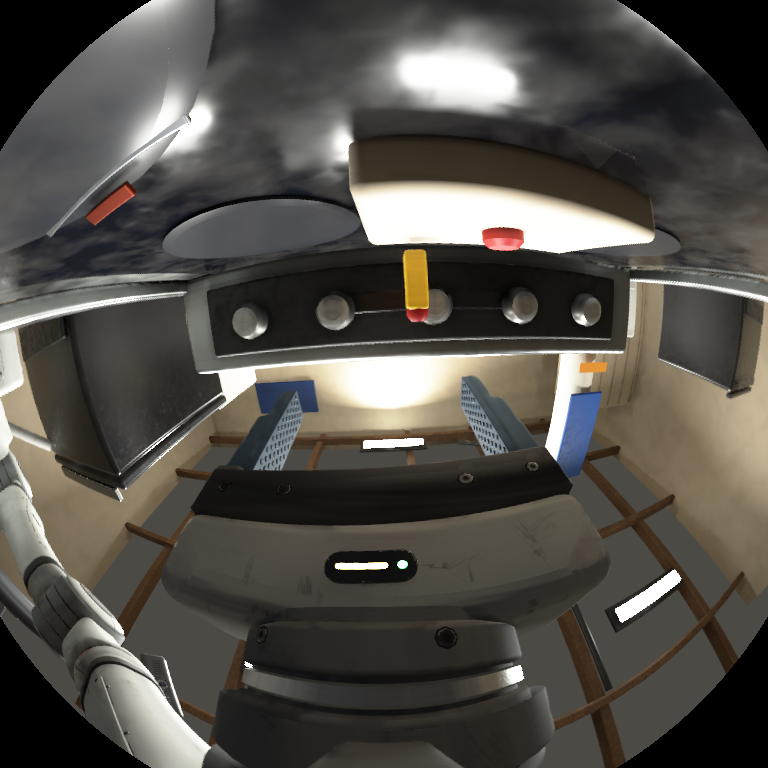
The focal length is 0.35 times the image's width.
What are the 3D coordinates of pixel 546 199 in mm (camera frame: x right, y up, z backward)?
(73, 83, -86)

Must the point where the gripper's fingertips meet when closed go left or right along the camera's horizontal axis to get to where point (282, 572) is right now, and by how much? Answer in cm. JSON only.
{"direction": "left", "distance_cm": 1.9}

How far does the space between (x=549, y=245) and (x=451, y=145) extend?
13.3 centimetres

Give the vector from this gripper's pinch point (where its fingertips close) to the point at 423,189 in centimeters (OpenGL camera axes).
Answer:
(1.9, 8.7, 7.4)

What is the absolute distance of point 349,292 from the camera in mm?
407

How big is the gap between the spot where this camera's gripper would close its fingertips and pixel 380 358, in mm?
302

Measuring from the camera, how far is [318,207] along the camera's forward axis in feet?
0.513

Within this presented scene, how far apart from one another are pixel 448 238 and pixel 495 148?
9.7 centimetres

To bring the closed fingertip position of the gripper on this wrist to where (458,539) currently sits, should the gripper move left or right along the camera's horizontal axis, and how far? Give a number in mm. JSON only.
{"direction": "right", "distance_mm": 19}

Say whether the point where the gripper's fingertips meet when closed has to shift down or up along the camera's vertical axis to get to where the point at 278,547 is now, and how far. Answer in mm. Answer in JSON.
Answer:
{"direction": "down", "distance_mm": 29}

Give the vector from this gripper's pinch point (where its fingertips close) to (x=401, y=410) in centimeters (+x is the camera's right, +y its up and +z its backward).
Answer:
(35.8, -53.0, -531.1)

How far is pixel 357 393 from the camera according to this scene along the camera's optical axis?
5365 mm

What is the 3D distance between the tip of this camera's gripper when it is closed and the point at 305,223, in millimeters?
156

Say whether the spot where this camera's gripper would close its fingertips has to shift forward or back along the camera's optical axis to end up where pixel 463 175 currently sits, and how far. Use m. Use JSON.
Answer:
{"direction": "back", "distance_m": 0.079}

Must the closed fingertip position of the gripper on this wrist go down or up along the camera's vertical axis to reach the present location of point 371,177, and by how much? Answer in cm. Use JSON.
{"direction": "up", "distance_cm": 9.1}

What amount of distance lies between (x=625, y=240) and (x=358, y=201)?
0.522 ft

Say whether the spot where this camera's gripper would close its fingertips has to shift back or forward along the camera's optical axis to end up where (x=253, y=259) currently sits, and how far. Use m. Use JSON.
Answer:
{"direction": "forward", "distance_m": 0.157}

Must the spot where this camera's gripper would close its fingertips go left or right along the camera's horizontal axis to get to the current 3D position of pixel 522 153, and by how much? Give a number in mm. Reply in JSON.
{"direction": "right", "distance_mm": 65}

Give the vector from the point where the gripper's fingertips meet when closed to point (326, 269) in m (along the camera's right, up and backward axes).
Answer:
(-0.088, 0.190, -0.232)

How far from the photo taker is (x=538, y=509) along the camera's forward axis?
0.174 ft
